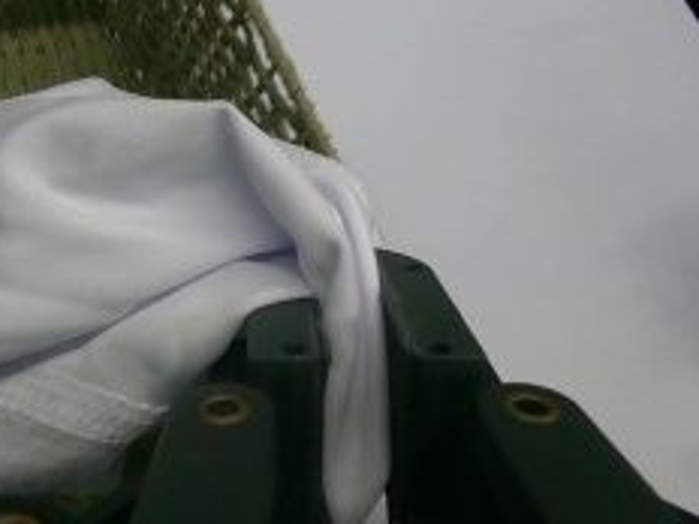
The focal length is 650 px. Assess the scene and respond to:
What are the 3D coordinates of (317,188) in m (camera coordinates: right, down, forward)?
(-0.005, -0.012, 0.106)

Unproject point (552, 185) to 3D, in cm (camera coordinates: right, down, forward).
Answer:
(14.3, -5.5, 48.2)

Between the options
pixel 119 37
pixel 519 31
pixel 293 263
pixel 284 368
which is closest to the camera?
pixel 284 368

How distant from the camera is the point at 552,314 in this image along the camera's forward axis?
0.431 metres

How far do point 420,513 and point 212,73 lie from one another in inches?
9.30

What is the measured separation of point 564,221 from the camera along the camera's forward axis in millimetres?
473

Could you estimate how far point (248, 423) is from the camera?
67 mm

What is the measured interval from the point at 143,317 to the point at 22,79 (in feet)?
0.906

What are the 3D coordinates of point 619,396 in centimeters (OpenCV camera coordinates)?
(16.9, 8.5, 43.3)

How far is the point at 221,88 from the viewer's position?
0.275 m

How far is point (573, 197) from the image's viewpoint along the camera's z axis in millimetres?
489

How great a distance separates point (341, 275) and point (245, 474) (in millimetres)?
40

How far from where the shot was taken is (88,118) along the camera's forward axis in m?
0.089

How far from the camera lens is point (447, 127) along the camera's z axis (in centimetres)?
45.1

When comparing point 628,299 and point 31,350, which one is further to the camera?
point 628,299

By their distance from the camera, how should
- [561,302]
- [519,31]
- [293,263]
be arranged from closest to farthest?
1. [293,263]
2. [561,302]
3. [519,31]

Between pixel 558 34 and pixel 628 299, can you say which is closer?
pixel 628 299

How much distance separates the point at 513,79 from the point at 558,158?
69 mm

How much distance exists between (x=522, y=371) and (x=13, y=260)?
355mm

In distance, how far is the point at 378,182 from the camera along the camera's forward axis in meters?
0.402

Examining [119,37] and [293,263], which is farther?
[119,37]

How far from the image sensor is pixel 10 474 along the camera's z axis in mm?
90

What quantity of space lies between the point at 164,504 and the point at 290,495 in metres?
0.026
